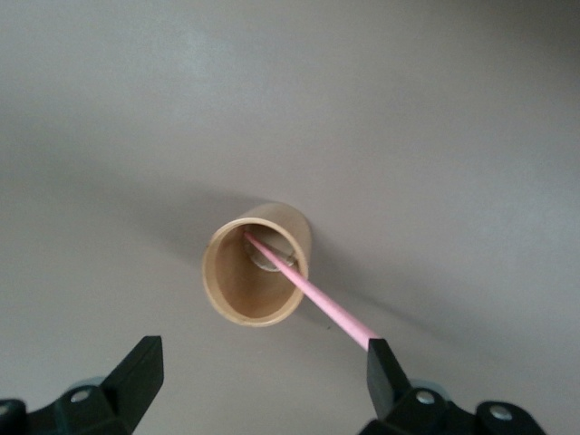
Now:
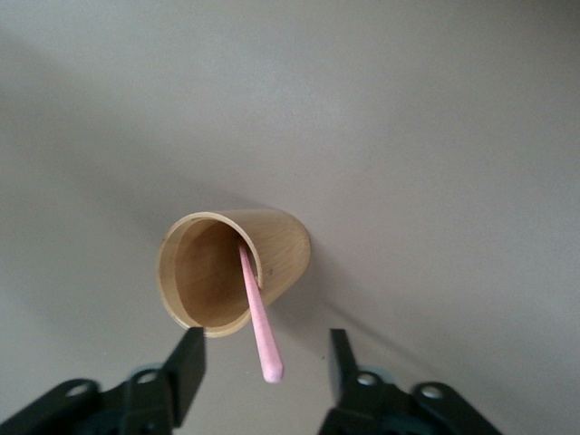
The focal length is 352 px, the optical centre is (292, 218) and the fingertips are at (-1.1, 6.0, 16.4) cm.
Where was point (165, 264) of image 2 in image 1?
[209, 267]
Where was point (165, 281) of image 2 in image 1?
[210, 283]
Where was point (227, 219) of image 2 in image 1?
[268, 222]
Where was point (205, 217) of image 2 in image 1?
[245, 222]
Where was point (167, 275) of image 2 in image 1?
[210, 277]
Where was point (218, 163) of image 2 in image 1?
[216, 163]
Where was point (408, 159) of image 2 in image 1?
[391, 149]
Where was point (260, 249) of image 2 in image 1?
[301, 245]
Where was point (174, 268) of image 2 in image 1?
[215, 270]
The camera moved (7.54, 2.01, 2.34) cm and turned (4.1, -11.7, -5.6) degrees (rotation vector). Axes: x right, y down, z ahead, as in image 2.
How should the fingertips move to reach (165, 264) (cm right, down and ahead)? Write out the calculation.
Match in image 1: (209, 267)
Lens distortion: small
With the camera's turn undone = (209, 267) rotated by (-4.1, 11.7, 5.6) degrees = (276, 287)
Shift in x = 276 - 165 = 111 px
Pixels from centre = 276 - 292 = -16 px
Depth = (focal length * move right - pixels from centre * move ahead) / shift = (352 * 7.54 - (-16) * 2.34) / 111 = (2654.08 - (-37.44)) / 111 = 2691.52 / 111 = 24.2 cm
Right of the camera = (x - centre x) * depth / focal length = (165 - 292) * 24.2 / 352 = -8.7 cm
Down from the camera = (y - centre y) * depth / focal length = (264 - 218) * 24.2 / 352 = 3.2 cm
Offset = (right, down, depth) - fingertips = (-8.7, 3.2, 24.2) - (-1.1, 6.0, 16.4) = (-7.6, -2.8, 7.8) cm
Between the fingers? no
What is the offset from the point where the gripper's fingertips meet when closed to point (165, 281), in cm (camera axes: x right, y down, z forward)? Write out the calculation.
Match in image 1: (210, 283)
Lens distortion: small
With the camera's turn undone = (210, 283) rotated by (-4.1, 11.7, 5.6) degrees = (276, 303)
Shift in x = 276 - 165 = 111 px
Pixels from centre = 276 - 292 = -16 px
Depth = (focal length * move right - pixels from centre * move ahead) / shift = (352 * 7.54 - (-16) * 2.34) / 111 = (2654.08 - (-37.44)) / 111 = 2691.52 / 111 = 24.2 cm
Right of the camera = (x - centre x) * depth / focal length = (165 - 292) * 24.2 / 352 = -8.7 cm
Down from the camera = (y - centre y) * depth / focal length = (281 - 218) * 24.2 / 352 = 4.3 cm
Offset = (right, down, depth) - fingertips = (-8.7, 4.3, 24.2) - (-1.1, 6.0, 16.4) = (-7.6, -1.7, 7.8) cm
Between the fingers? no
